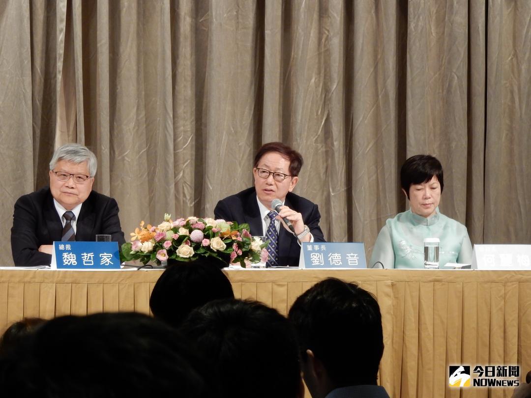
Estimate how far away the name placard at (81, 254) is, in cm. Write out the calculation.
Edges: (51, 255), (120, 255)
True span ~ 26.6 cm
Span in the image = 120 - 51 = 69 px
Focal length ~ 2500 px
Depth = focal length * true span / span in the image = 2500 * 26.6 / 69 = 963.8 cm
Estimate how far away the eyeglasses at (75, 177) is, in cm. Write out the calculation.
Edges: (52, 172), (89, 177)
True span ~ 15.1 cm
Span in the image = sqrt((89 - 52)**2 + (177 - 172)**2) = 37 px
Depth = focal length * true span / span in the image = 2500 * 15.1 / 37 = 1020.3 cm
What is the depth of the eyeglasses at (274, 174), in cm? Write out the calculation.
Edges: (255, 168), (290, 176)
True span ~ 14.6 cm
Span in the image = sqrt((290 - 255)**2 + (176 - 168)**2) = 36 px
Depth = focal length * true span / span in the image = 2500 * 14.6 / 36 = 1013.9 cm
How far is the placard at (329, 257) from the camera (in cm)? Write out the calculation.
Edges: (300, 255), (365, 255)
True span ~ 25.9 cm
Span in the image = 365 - 300 = 65 px
Depth = focal length * true span / span in the image = 2500 * 25.9 / 65 = 996.2 cm
